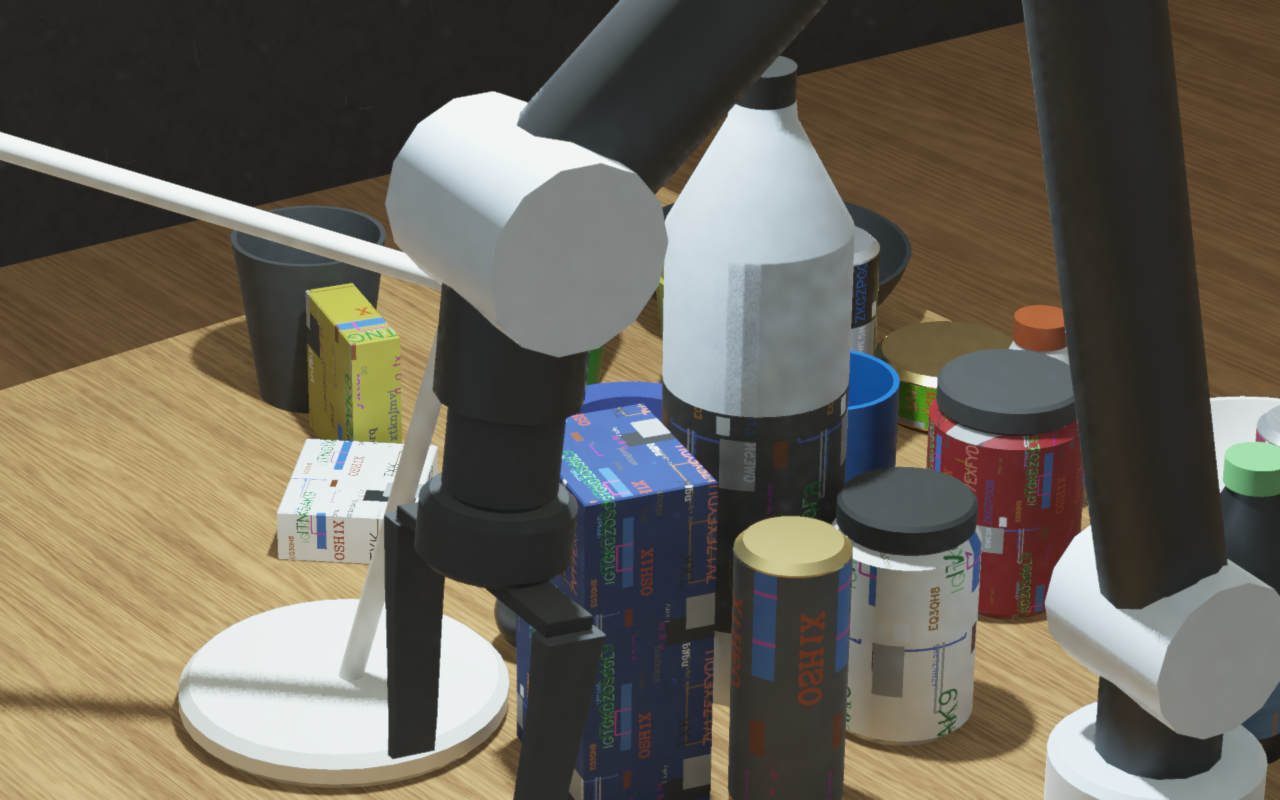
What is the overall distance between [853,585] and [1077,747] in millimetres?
127

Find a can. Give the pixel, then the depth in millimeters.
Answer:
(789, 660), 1618 millimeters

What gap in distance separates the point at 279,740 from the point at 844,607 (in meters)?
0.27

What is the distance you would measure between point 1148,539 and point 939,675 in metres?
0.17

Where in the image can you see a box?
(340, 499)

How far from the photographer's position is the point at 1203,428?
1555 millimetres

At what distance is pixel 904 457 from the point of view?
2.00m

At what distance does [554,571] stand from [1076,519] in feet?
1.62

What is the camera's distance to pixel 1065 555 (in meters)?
1.64

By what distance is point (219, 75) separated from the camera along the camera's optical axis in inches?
179.71

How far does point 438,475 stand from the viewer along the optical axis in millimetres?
1416

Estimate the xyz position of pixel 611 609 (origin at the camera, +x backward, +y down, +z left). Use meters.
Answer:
(-1.611, 0.092, 0.013)

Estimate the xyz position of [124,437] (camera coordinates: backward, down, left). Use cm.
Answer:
(-200.8, 2.1, 28.3)

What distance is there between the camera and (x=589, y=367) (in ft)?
6.72

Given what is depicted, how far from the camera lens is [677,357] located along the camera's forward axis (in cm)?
169.5

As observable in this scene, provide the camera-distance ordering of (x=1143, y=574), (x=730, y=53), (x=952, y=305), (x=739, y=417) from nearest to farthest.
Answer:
(x=730, y=53) < (x=1143, y=574) < (x=739, y=417) < (x=952, y=305)

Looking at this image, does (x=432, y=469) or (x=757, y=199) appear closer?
(x=757, y=199)

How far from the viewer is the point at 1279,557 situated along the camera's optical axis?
1.66 meters
